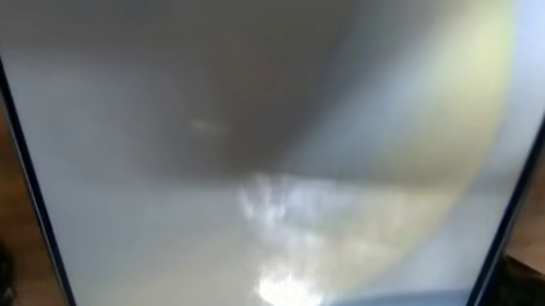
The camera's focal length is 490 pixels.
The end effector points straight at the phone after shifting 0.2 inches to the right and 2.2 inches up.
